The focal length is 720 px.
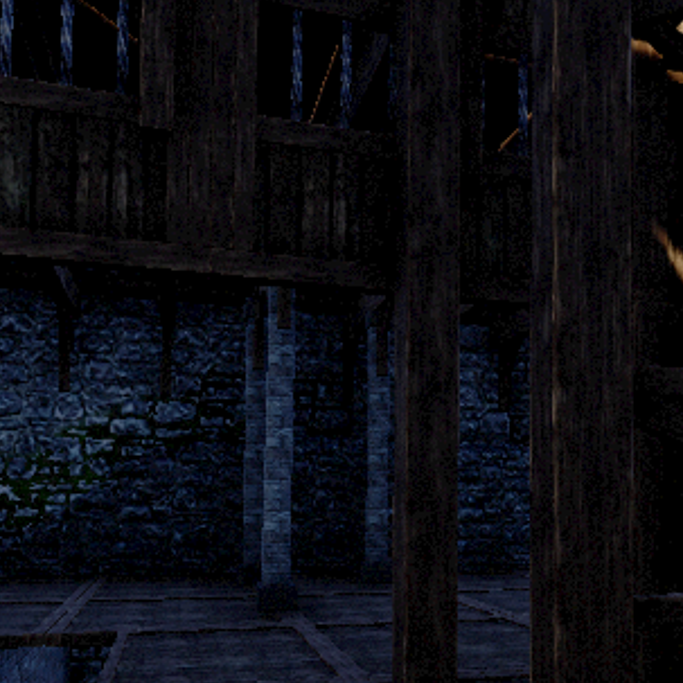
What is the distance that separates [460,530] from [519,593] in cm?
424

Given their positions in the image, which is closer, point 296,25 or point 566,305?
point 566,305

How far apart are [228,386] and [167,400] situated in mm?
1352

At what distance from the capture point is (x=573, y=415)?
2.70 metres

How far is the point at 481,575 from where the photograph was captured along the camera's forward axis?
1505 cm

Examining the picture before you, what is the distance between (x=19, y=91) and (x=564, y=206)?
3378 mm

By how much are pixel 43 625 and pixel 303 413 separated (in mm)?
8616

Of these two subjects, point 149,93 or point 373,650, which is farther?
point 373,650

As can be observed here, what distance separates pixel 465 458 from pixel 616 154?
14515mm

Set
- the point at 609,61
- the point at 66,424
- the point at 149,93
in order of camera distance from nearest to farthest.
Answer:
the point at 609,61 < the point at 149,93 < the point at 66,424

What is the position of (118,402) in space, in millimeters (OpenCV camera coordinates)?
(-4776, 1431, 15815)

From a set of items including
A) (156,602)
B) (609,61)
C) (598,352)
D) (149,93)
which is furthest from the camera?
(156,602)

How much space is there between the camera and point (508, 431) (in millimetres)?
17559

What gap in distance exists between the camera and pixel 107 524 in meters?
15.1

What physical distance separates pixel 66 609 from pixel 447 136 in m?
8.56

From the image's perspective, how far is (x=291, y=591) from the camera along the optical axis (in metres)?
10.00

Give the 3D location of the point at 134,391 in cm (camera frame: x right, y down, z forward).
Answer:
(-447, 120, 1594)

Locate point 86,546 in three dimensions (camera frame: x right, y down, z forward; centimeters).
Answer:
(-533, 437, 1490)

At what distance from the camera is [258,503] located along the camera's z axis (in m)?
13.5

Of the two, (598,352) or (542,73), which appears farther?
(542,73)

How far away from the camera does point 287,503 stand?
10347 mm

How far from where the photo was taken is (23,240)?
445 centimetres

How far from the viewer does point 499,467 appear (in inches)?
668
